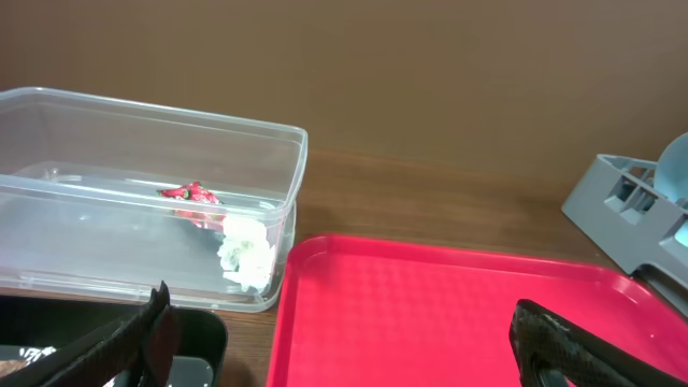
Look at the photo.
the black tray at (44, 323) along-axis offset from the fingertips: 10.0 centimeters
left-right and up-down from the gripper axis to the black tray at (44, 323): left by 20.2 centimeters / down by 10.8 centimeters
